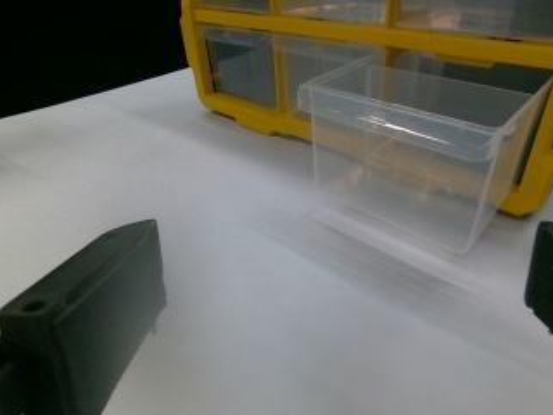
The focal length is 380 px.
1. The surface at [332, 102] closer than 0.5 m to the lens? Answer yes or no.
yes
2. Need depth of the surface at [95, 101] from the camera. I need it in metres. Digits only.
0.560
3. Looking at this photo, is the surface at [108, 118] or the surface at [130, 289] farther from where the picture was taken?
surface at [108, 118]
4. Please determine how far apart the surface at [95, 101] and the surface at [185, 106] are. I need it in metres. Digits only.
0.146
5. For this image, determine the depth of the surface at [185, 106]. I need it in metres. Digits only.
0.514
6. Would you say the surface at [552, 239] is behind the surface at [249, 83], depth-wise, from the camera's view? Answer yes or no.
no
